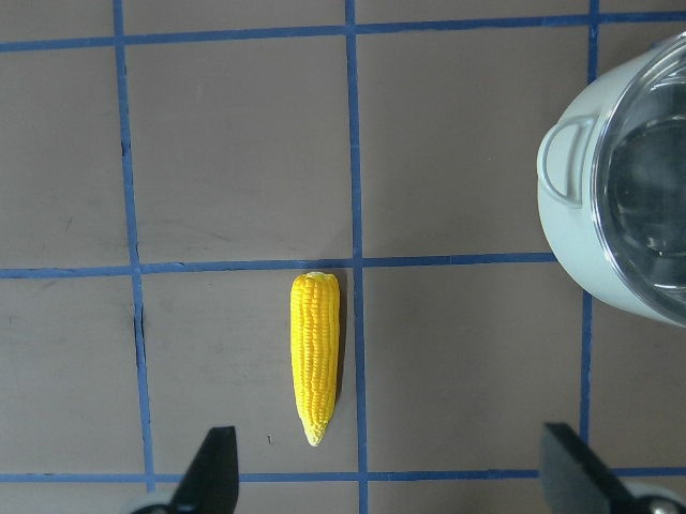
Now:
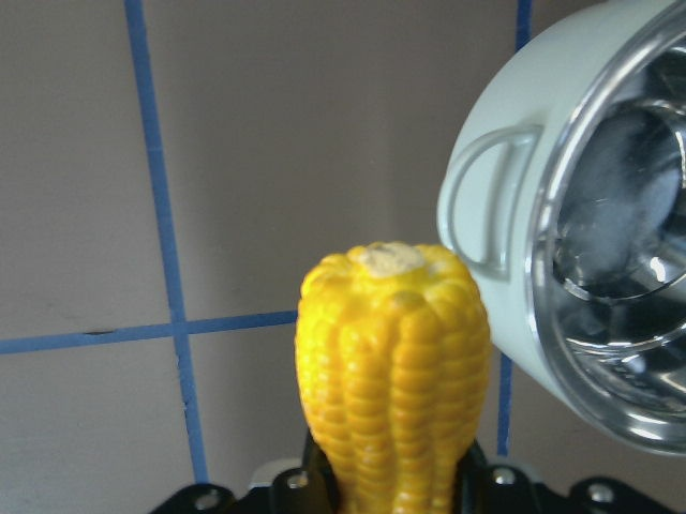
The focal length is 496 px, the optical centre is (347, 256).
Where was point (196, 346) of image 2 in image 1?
[367, 275]
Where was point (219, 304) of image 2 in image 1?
[384, 247]
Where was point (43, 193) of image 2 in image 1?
[289, 170]
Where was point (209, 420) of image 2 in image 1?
[370, 330]
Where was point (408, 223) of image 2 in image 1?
[513, 199]
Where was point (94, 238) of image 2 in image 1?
[314, 199]
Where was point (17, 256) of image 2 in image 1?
[268, 208]
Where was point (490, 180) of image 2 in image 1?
[568, 147]
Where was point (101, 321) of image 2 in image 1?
[310, 253]
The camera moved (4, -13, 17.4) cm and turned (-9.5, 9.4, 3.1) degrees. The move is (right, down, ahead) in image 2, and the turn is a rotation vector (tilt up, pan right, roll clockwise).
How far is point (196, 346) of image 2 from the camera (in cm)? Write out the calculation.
In image 1: (367, 275)
Lens distortion: small
Corrected for the turn = (367, 275) rotated by (9.5, -9.4, -3.1) degrees = (284, 193)
Parallax in y = 193 - 346 = -153 px
Pixels from centre = 193 - 256 = -63 px
Depth = (focal length * move down - pixels from centre * move ahead) / parallax = (496 * (-13) - (-63) * 17.4) / (-153) = (-6448 - (-1096.2)) / (-153) = -5351.8 / (-153) = 35.0 cm
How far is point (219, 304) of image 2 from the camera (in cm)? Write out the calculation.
In image 1: (384, 247)
Lens distortion: small
Corrected for the turn = (384, 247) rotated by (9.5, -9.4, -3.1) degrees = (299, 164)
Parallax in y = 164 - 304 = -140 px
Pixels from centre = 164 - 256 = -92 px
Depth = (focal length * move down - pixels from centre * move ahead) / parallax = (496 * (-13) - (-92) * 17.4) / (-140) = (-6448 - (-1600.8)) / (-140) = -4847.2 / (-140) = 34.6 cm
